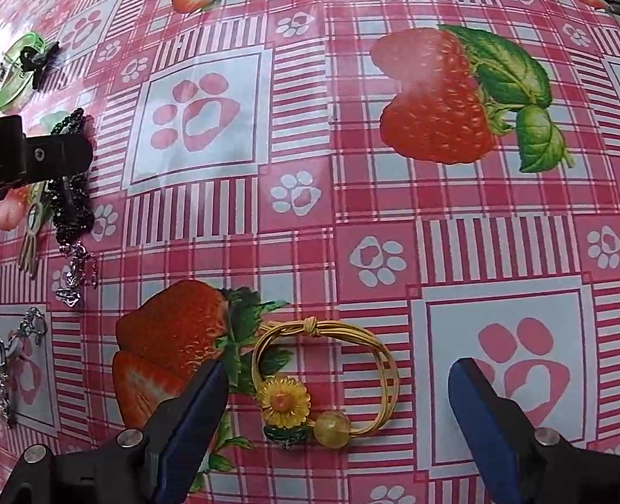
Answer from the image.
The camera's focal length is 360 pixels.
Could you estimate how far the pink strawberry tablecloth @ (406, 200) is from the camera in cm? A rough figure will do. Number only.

13

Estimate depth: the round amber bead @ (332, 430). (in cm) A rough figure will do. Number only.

11

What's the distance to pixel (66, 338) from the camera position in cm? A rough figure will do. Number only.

15

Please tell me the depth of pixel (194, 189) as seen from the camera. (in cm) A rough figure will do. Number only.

15

